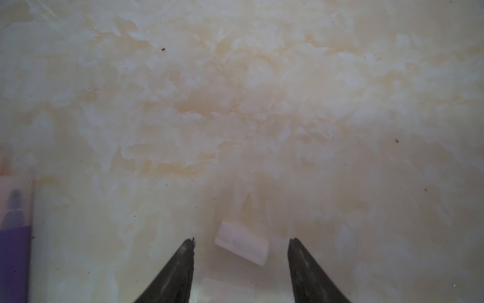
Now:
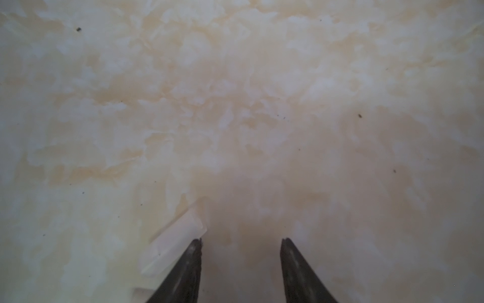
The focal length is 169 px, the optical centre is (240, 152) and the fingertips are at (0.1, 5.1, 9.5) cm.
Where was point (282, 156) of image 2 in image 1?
[331, 169]
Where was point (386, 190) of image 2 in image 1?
[418, 205]
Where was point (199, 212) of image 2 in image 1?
[261, 209]
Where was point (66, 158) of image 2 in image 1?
[152, 155]
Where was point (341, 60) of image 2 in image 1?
[382, 92]
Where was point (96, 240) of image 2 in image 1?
[178, 224]
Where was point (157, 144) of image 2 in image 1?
[227, 150]
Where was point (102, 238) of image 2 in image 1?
[182, 223]
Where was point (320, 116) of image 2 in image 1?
[363, 138]
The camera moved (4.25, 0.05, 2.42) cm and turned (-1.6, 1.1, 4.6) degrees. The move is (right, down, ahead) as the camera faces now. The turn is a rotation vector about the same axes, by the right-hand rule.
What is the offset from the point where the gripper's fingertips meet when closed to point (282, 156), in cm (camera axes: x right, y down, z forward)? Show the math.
In image 1: (331, 169)
Lens distortion: small
With the camera's turn undone = (331, 169) rotated by (1.6, -1.1, -4.6) degrees = (328, 157)
Shift in x = 328 - 282 = 46 px
Pixels from centre = 328 - 240 = 88 px
Depth = (focal length × move right - pixels from centre × move ahead) / shift = (169 × 4.25 - 88 × 2.42) / 46 = (718.25 - 212.96) / 46 = 505.29 / 46 = 11.0 cm
Right of the camera = (x - centre x) × depth / focal length = (282 - 240) × 11.0 / 169 = 2.7 cm
Down from the camera = (y - centre y) × depth / focal length = (156 - 152) × 11.0 / 169 = 0.3 cm
Offset = (right, down, depth) - fingertips = (2.7, 0.3, 11.0) - (0.1, 5.1, 9.5) = (2.6, -4.8, 1.5) cm
If I closed now, would that point be between the fingertips? no
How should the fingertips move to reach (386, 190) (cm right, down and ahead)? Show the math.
In image 1: (418, 205)
Lens distortion: small
With the camera's turn undone = (418, 205) rotated by (1.6, -1.1, -4.6) degrees = (413, 185)
Shift in x = 413 - 386 = 27 px
Pixels from centre = 413 - 240 = 173 px
Depth = (focal length × move right - pixels from centre × move ahead) / shift = (169 × 4.25 - 173 × 2.42) / 27 = (718.25 - 418.66) / 27 = 299.59 / 27 = 11.1 cm
Right of the camera ≈ 9.6 cm
Down from the camera ≈ 2.3 cm
Offset = (right, down, depth) - fingertips = (9.6, 2.3, 11.1) - (0.1, 5.1, 9.5) = (9.5, -2.8, 1.6) cm
If I closed now, would that point be between the fingertips? no
